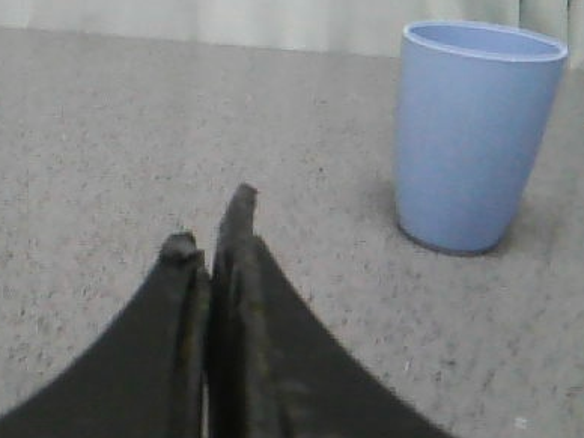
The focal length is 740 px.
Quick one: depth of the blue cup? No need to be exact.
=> 34 centimeters
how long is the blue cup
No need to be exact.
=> 12 centimeters
